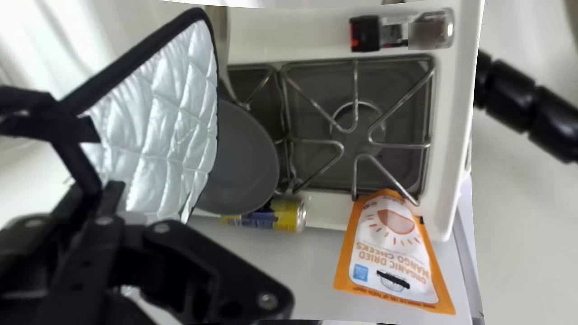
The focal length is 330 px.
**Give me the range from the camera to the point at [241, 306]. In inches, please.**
I'd say 3.5 in.

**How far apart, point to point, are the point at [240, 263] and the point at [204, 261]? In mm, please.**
It's about 12 mm.

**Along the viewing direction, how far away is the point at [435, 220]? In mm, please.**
It's about 515 mm away.

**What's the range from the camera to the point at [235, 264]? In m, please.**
Maybe 0.097 m.

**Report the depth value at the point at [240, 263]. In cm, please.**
9.8 cm.

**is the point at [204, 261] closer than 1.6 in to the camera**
no

